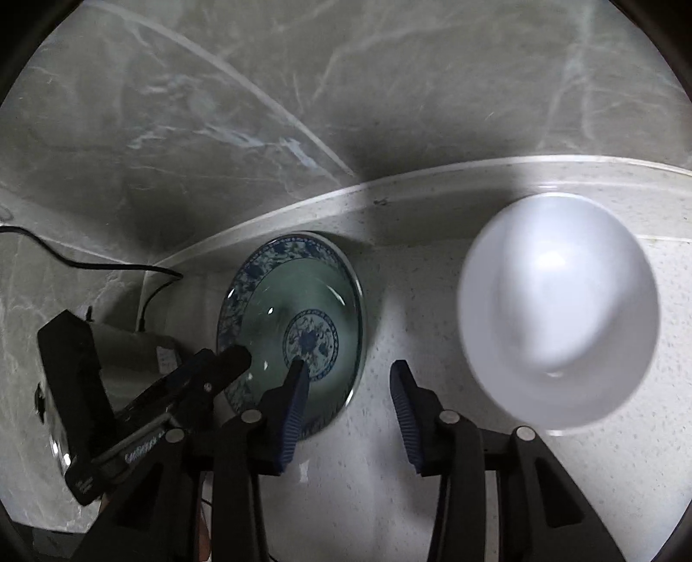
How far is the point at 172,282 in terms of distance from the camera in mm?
387

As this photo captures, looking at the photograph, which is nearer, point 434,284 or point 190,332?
point 434,284

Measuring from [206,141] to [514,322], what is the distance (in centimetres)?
20.4

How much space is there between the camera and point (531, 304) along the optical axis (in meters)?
0.122

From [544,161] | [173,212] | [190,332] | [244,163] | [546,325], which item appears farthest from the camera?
[190,332]

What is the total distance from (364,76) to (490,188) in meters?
0.090

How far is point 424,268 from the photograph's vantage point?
16.9cm

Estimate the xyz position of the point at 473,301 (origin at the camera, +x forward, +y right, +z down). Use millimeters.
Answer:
(110, 57, 1)

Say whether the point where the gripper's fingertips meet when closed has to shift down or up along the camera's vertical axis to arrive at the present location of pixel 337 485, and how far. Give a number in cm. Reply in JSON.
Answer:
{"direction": "down", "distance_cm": 10.4}

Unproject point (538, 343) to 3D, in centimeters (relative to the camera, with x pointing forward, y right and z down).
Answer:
(11.9, 10.7, 2.4)

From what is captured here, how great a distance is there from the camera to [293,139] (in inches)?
4.88

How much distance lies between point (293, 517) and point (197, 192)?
0.296 m

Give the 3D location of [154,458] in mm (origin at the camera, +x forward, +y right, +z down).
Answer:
(50, -55, 45)

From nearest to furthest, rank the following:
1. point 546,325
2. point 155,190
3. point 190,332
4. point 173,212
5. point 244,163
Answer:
1. point 546,325
2. point 244,163
3. point 155,190
4. point 173,212
5. point 190,332

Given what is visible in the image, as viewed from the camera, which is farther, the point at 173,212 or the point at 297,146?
the point at 173,212

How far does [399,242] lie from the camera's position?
181mm

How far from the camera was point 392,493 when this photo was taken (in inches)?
5.64

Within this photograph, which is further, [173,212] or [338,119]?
[173,212]

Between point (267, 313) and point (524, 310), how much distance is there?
18.9 cm

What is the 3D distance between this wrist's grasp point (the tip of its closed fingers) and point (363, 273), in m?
0.087

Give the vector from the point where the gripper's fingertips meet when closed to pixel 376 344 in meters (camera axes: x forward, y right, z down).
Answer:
(0.047, 0.019, -0.007)

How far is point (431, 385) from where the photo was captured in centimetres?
15.0

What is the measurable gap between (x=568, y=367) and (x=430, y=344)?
0.289ft

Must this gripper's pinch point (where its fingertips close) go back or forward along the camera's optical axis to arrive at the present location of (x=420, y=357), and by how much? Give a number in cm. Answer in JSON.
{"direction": "forward", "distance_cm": 2.8}

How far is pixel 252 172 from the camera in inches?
6.11

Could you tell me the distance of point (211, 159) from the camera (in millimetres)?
138

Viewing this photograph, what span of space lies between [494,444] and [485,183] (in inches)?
5.01
